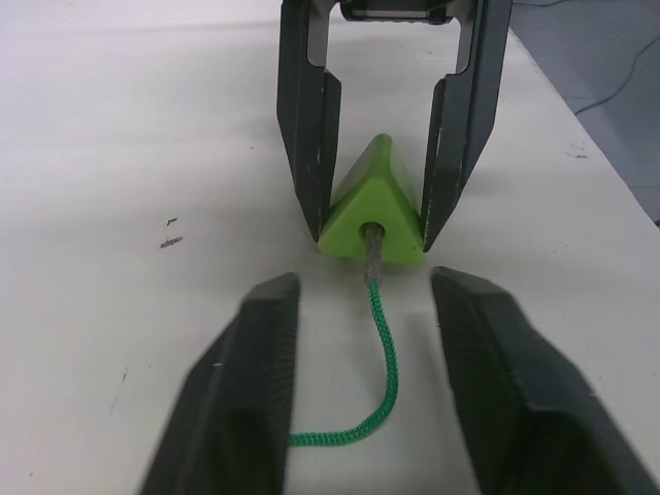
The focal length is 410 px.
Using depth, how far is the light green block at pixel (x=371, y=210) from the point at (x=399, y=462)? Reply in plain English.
Straight-line distance, the light green block at pixel (x=371, y=210) to the point at (x=399, y=462): 2.5 inches.
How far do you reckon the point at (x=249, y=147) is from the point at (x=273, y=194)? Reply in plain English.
The 3D distance between the point at (x=249, y=147) and the point at (x=273, y=194) comes to 1.2 inches.
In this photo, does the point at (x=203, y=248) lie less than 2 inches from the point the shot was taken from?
nope
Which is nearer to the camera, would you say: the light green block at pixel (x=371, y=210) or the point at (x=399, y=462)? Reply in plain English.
In this photo, of the light green block at pixel (x=371, y=210) and the point at (x=399, y=462), the one closer to the camera is the point at (x=399, y=462).
